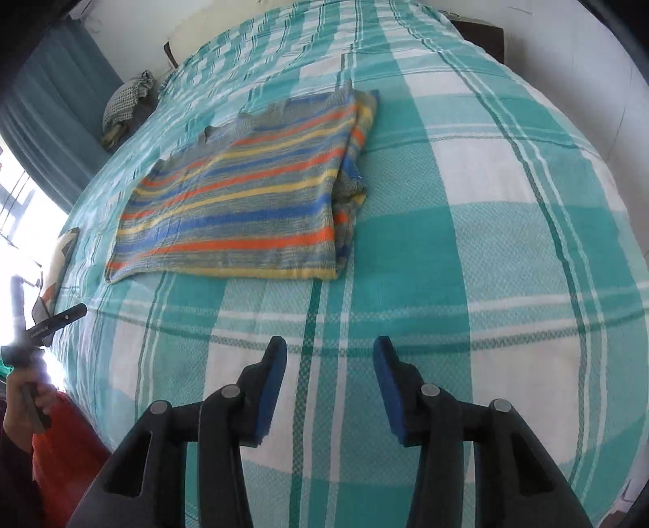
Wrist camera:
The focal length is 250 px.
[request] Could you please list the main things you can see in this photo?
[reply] I can see a bed with a bedspread, a folded piece of fabric, a curtain, black gripper jaws, and a person's hand holding a black device.
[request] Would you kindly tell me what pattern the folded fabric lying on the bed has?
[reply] It has stripes in orange, yellow, blue and grey.
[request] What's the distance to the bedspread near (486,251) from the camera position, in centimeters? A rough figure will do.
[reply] It's roughly 13 centimetres from the lens.
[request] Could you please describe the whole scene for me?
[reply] This is a wide-angle view of a bedroom, looking across a bed with a teal and white checked cover and a folded striped cloth on top. Black gripper jaws reach in from the bottom, and at the left a person's hand holds another black device. A blue-grey curtain hangs beside a bright window in the background.
